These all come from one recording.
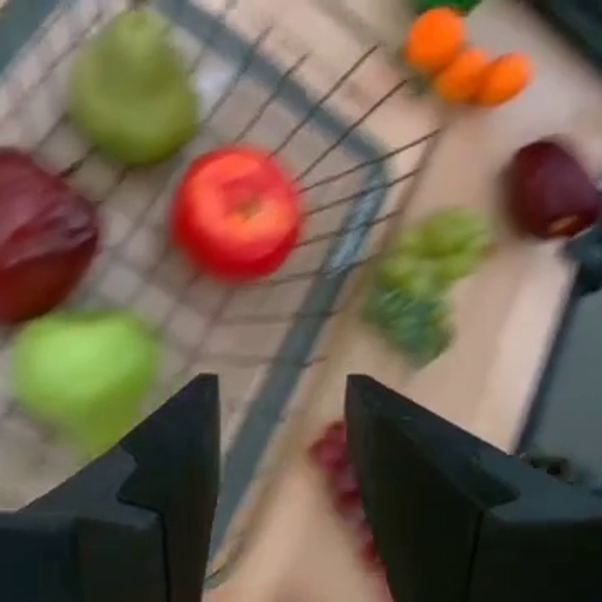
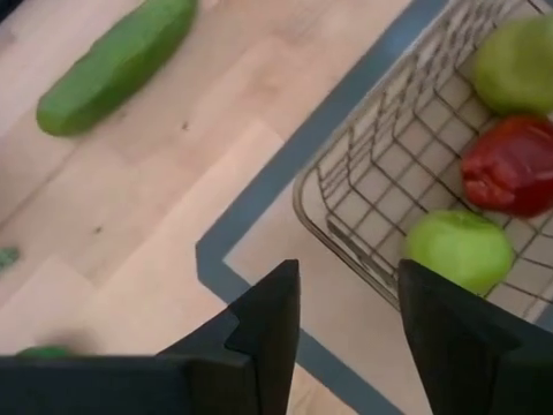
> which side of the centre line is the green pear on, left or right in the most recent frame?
right
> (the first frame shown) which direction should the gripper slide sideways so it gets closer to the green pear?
left
